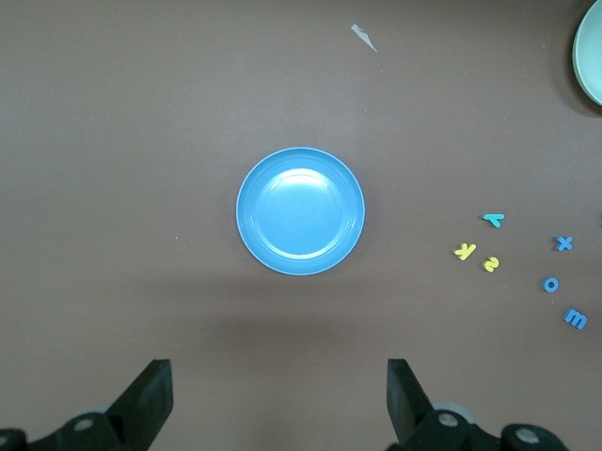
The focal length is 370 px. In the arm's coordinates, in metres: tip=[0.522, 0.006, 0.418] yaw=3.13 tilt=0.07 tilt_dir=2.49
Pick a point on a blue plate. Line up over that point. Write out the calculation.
Blue plate: pixel (299, 204)
Going straight down, the gripper lands at: (283, 235)
Offset right in the picture ≈ 0.026 m
Offset up in the picture ≈ 0.049 m
Picture right, in the arm's axes = (cos(yaw), sin(yaw)) = (cos(3.13), sin(3.13)) = (-1.000, 0.012)
Picture up, in the arm's axes = (-sin(yaw), cos(yaw)) = (-0.012, -1.000)
Move = offset right × picture right + offset up × picture up = 0.026 × (-1.000, 0.012) + 0.049 × (-0.012, -1.000) = (-0.027, -0.049) m
New position = tip + move = (0.522, 0.006) + (-0.027, -0.049) = (0.495, -0.043) m
Length of the move = √((-0.027)² + (-0.049)²) = 0.056 m
Lined up to begin with (within 0.02 m)? 0.056 ≥ 0.02, so no
